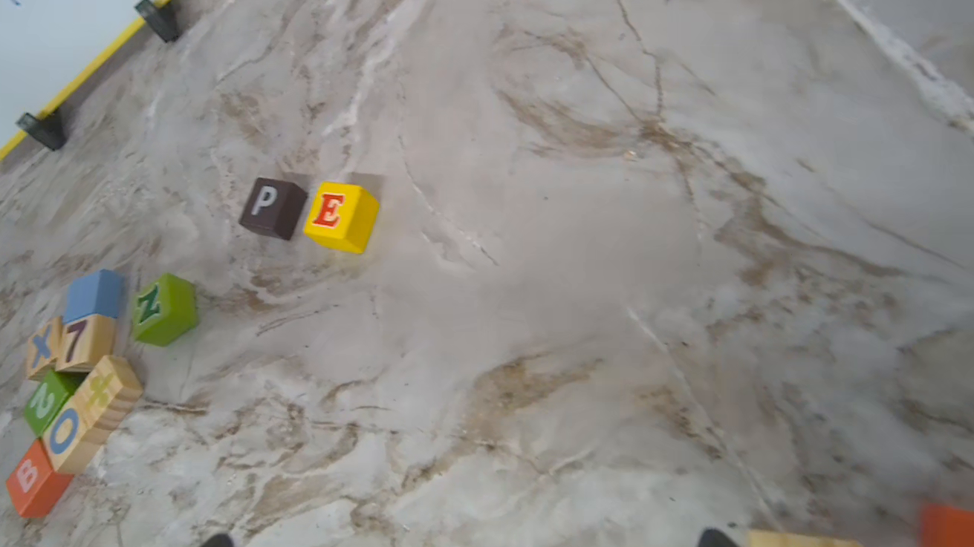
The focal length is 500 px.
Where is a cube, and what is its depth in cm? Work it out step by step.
Pixel: (167, 316)
Edges: (134, 307), (196, 312)
Size in the image = √((196 - 134)² + (312 - 307)²) = 62 px
Actual size ≈ 3.5 cm
Depth = focal length · actual size / size in the image = 500 · 3.5 / 62 = 28.2 cm
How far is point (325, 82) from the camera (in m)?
0.325
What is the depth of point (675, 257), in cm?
20.5
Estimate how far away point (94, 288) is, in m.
0.322
